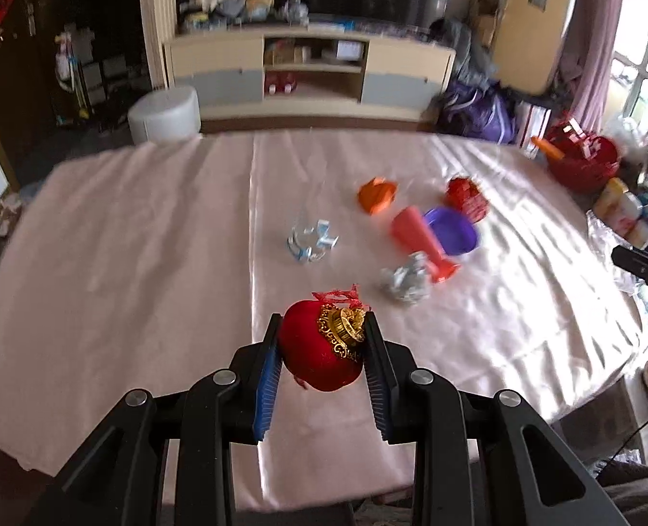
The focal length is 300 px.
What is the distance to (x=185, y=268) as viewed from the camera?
29.0cm

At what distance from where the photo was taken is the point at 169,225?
1.072 feet

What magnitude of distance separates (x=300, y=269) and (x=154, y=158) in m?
0.34

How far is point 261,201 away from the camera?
1.193 feet

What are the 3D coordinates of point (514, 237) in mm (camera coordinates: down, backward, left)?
(-34, -366, -275)

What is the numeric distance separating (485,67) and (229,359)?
1.90m

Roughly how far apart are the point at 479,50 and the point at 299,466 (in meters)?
1.97

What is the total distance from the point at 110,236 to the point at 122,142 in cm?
130.7

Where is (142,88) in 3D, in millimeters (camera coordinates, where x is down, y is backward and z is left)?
(-1053, -1341, 1123)

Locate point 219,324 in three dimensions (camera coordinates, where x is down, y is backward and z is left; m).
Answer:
(0.057, -0.255, 0.095)

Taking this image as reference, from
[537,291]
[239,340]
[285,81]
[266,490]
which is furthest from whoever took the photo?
[285,81]

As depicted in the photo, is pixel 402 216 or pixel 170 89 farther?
pixel 170 89

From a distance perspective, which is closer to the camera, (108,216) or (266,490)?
(266,490)

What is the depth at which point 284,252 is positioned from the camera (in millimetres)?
316

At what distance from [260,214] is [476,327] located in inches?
10.87

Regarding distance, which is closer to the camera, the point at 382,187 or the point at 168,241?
the point at 168,241

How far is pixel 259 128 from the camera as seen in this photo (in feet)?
4.33

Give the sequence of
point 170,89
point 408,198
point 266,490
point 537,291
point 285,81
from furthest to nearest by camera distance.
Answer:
point 285,81 > point 170,89 > point 408,198 > point 537,291 > point 266,490

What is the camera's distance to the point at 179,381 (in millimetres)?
217

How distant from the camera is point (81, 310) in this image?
0.24 m

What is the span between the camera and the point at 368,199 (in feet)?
1.20

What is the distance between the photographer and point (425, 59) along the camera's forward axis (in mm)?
1207

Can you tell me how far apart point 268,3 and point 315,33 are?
38.2cm
